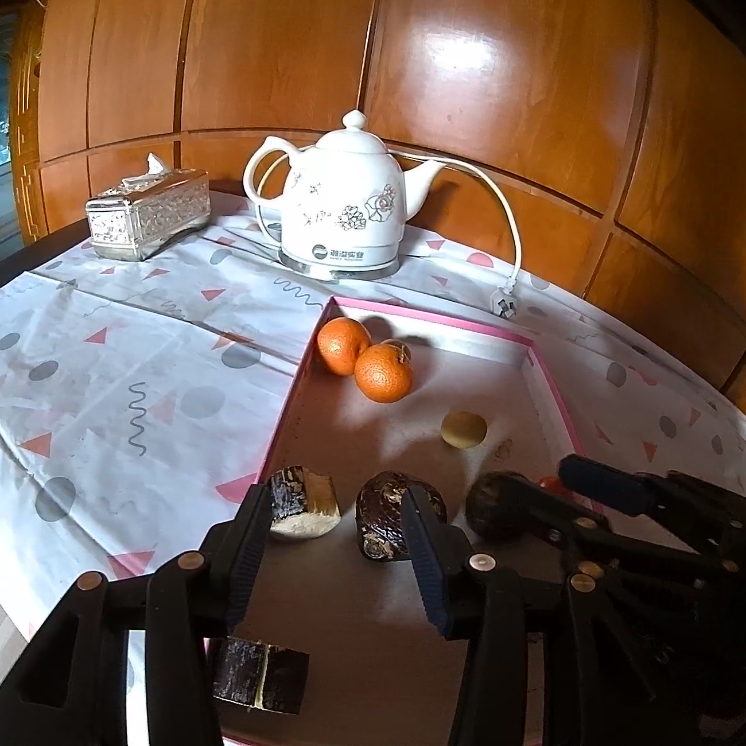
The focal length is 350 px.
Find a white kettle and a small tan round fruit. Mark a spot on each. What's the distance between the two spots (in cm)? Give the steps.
White kettle: pixel (348, 200), depth ≈ 31.7 cm
Small tan round fruit: pixel (463, 431), depth ≈ 20.1 cm
Offset in the image plane ≈ 22.9 cm
Depth offset = 31.7 - 20.1 = 11.6 cm
Total distance = sqrt(offset in the image plane^2 + depth offset^2) = sqrt(22.9^2 + 11.6^2) = 25.7 cm
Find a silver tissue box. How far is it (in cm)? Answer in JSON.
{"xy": [131, 218], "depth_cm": 35.1}
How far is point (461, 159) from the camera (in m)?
0.380
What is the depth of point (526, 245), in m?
0.414
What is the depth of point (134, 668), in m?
0.099
